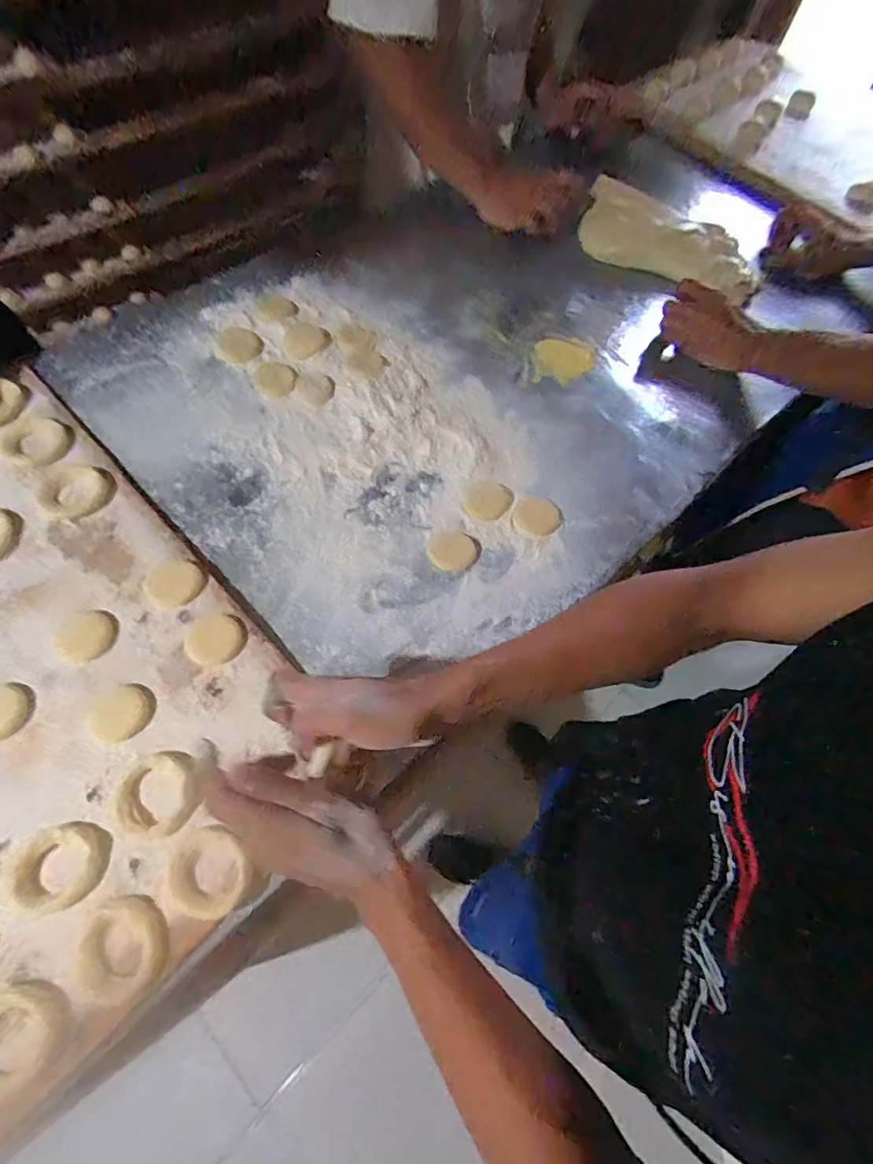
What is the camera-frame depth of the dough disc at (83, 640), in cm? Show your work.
Edges: (56, 637), (117, 637)
Real size across the view ≈ 5.3 cm
Size in pixels = 117 - 56 = 61 px
Focal length ≈ 510 px
Distance from the camera = focal length × real size / size in pixels = 510 × 5.3 / 61 = 44.3 cm
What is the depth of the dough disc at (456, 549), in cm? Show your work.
Edges: (426, 552), (479, 552)
Real size across the view ≈ 5.5 cm
Size in pixels = 479 - 426 = 53 px
Distance from the camera = focal length × real size / size in pixels = 510 × 5.5 / 53 = 52.9 cm
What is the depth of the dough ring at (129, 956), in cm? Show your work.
Edges: (121, 896), (121, 1003)
Real size across the view ≈ 7.6 cm
Size in pixels = 1003 - 896 = 107 px
Distance from the camera = focal length × real size / size in pixels = 510 × 7.6 / 107 = 36.2 cm
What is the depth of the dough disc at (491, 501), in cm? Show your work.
Edges: (463, 501), (513, 501)
Real size across the view ≈ 5.5 cm
Size in pixels = 513 - 463 = 50 px
Distance from the camera = focal length × real size / size in pixels = 510 × 5.5 / 50 = 56.1 cm
